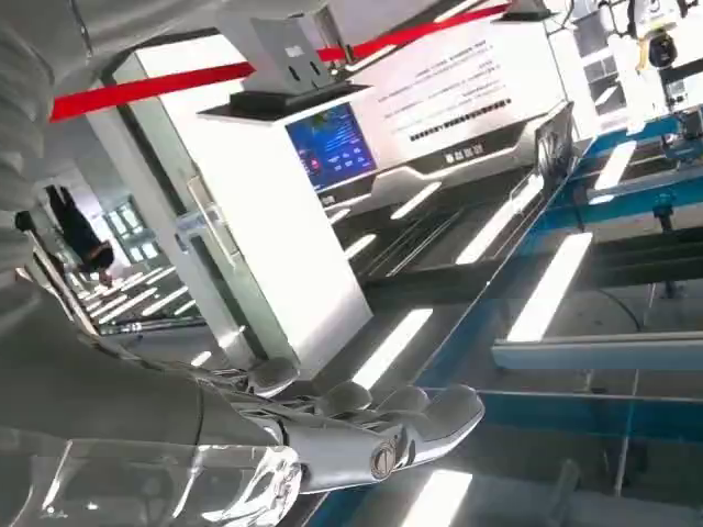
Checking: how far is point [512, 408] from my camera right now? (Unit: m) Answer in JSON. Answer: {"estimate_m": 2.31}
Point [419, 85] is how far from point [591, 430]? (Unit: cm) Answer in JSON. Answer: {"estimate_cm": 540}
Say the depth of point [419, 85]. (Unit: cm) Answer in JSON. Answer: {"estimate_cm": 648}
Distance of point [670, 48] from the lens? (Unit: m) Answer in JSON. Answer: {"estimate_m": 3.23}
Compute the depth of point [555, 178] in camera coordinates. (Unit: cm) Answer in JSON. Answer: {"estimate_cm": 457}
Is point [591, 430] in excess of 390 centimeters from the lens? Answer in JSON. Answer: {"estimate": false}
